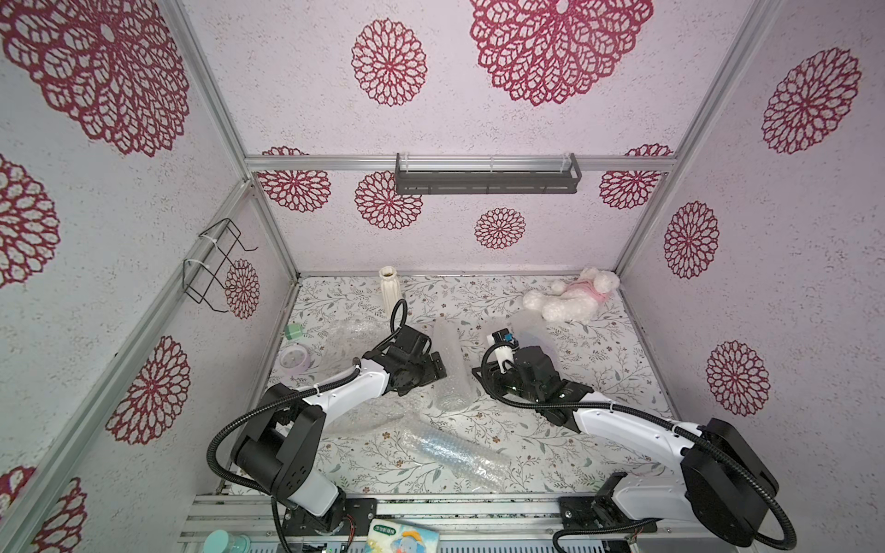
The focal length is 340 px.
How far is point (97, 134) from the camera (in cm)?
55.5
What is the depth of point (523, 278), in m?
1.230
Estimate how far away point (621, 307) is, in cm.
114.3
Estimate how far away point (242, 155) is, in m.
0.913
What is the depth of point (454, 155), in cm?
94.5
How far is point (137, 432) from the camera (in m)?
0.636
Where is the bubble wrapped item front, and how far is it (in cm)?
(485, 471), 77.9 cm
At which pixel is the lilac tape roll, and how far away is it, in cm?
(295, 360), 98.4 cm
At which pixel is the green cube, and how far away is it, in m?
(293, 332), 1.065 m
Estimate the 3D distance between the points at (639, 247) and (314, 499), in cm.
118.1
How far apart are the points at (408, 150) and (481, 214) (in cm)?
30.5
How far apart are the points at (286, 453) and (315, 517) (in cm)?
26.8
